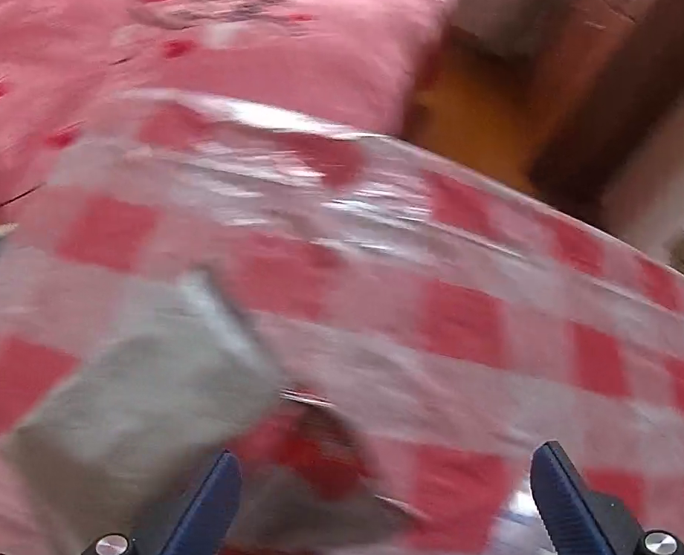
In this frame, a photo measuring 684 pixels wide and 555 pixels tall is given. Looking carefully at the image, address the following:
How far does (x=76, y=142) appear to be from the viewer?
295 millimetres

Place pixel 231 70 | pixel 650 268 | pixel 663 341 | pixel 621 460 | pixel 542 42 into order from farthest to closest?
pixel 542 42
pixel 231 70
pixel 650 268
pixel 663 341
pixel 621 460

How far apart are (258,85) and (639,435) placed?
0.546 m

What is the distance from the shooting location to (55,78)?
48.7 cm

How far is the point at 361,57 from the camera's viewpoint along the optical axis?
0.664 m

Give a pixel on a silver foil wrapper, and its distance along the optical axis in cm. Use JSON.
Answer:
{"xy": [147, 398], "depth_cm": 17.3}

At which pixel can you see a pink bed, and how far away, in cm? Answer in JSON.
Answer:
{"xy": [95, 41], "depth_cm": 55.1}

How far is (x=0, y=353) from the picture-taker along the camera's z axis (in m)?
0.193

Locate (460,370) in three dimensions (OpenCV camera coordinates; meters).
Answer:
(0.069, 0.054, 0.256)

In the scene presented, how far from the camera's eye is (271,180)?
12.23 inches

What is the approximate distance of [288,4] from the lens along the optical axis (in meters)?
0.747

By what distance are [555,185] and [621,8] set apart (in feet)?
2.323

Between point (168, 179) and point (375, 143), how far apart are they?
0.167m

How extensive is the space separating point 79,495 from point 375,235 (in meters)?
0.233

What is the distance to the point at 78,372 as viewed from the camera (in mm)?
180

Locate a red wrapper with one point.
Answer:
[318,450]

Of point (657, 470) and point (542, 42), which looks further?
point (542, 42)

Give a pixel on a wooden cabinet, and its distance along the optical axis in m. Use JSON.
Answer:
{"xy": [630, 71], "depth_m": 1.108}

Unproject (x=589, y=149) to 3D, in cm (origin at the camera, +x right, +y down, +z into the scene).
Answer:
(83.1, -46.5, 136.4)

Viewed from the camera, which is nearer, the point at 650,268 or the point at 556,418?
the point at 556,418

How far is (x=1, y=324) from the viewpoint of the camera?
0.664ft
